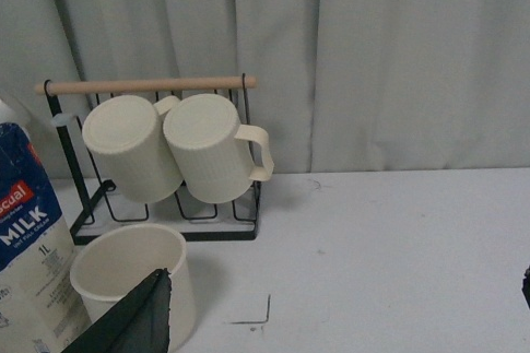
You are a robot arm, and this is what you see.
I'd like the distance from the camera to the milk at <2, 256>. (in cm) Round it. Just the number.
31
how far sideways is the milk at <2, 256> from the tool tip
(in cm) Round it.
22 left
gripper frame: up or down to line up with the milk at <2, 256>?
down
